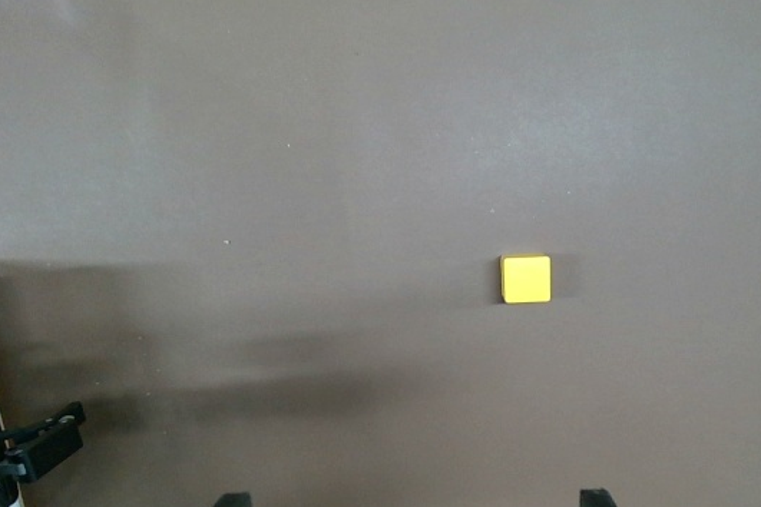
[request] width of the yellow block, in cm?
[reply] 5.3 cm
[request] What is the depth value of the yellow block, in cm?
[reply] 60.8 cm
